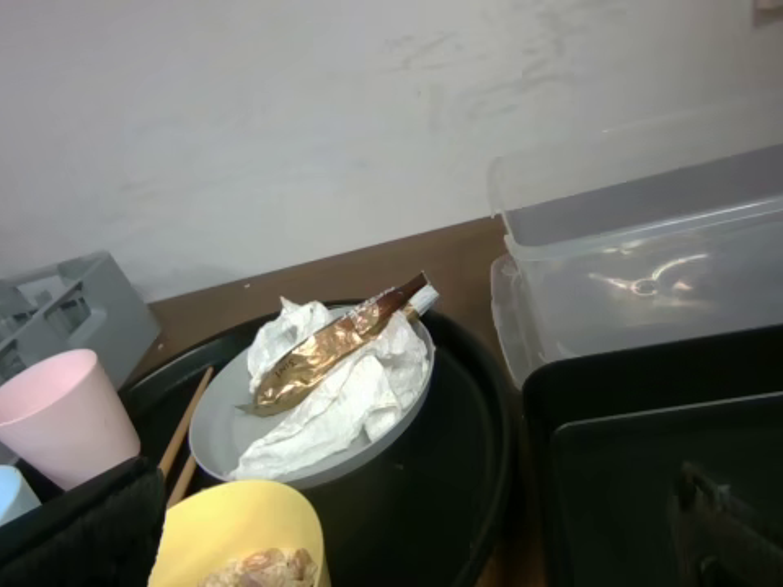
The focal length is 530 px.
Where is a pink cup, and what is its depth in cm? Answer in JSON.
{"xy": [53, 413], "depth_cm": 33.4}
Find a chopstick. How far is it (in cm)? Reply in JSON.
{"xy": [176, 437], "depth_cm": 40.4}
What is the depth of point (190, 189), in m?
0.610
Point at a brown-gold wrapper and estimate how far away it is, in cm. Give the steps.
Location: (307, 364)
Edge pixels: (253, 412), (397, 287)
Apparent size = √((397 − 253)² + (412 − 287)²) = 191 px
Physical size ≈ 14.5 cm
Distance from the camera = focal length × physical size / apparent size = 530 × 14.5 / 191 = 40.2 cm
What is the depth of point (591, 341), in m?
0.342
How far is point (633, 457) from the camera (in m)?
0.286
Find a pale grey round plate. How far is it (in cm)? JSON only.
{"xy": [227, 429], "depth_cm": 39.4}
